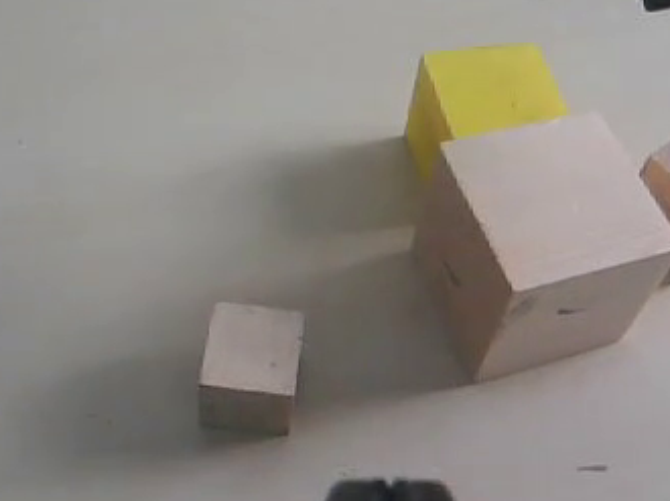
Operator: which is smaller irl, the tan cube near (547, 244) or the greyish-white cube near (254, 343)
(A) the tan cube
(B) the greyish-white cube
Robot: B
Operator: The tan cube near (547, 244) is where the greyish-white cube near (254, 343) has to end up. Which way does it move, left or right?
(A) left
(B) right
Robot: B
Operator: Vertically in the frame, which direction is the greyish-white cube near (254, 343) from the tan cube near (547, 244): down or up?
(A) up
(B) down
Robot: B
